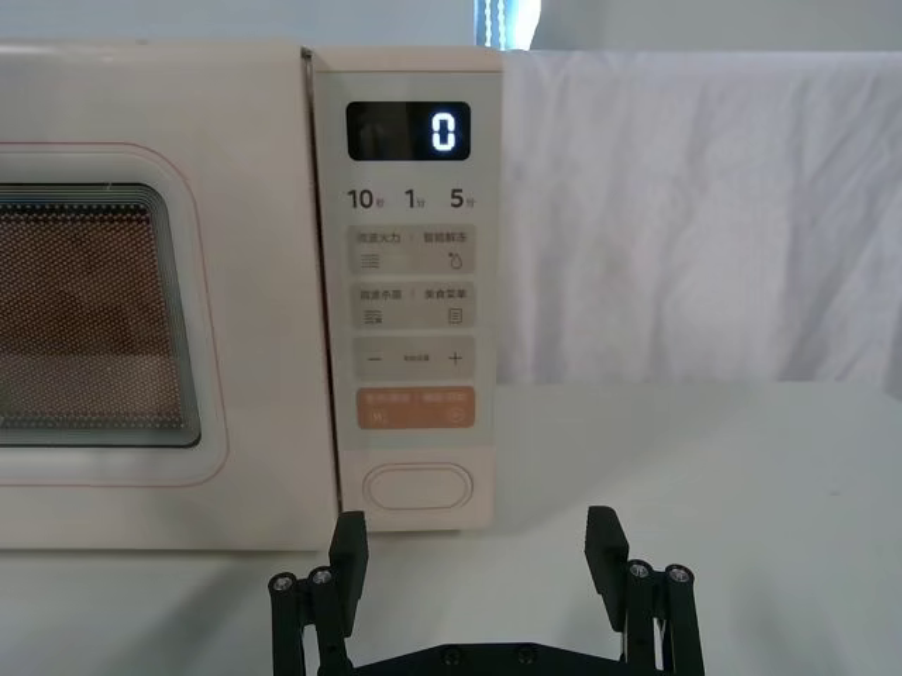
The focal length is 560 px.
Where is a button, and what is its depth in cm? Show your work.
Location: (392, 486)
Opposite edges: (364, 486), (471, 486)
Size in the image = 471 - 364 = 107 px
Real size ≈ 5.6 cm
Distance from the camera = focal length · real size / size in the image = 560 · 5.6 / 107 = 29.3 cm
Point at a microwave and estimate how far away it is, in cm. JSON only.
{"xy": [248, 228], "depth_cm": 24.7}
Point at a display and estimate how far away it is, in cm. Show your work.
Location: (386, 130)
Opposite edges: (348, 130), (470, 130)
Size in the image = 470 - 348 = 122 px
Real size ≈ 5.1 cm
Distance from the camera = focal length · real size / size in the image = 560 · 5.1 / 122 = 23.4 cm
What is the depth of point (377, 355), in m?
0.27
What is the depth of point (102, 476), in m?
0.28
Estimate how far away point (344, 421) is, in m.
0.28
